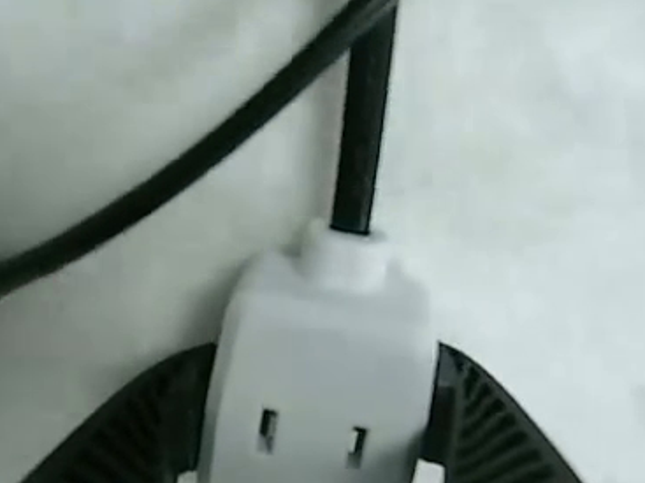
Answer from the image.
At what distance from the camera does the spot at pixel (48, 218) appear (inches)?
That's 5.0 inches.
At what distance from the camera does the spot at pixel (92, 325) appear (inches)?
The spot at pixel (92, 325) sits about 5.3 inches away.
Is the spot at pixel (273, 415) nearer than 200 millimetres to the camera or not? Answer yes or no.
Yes
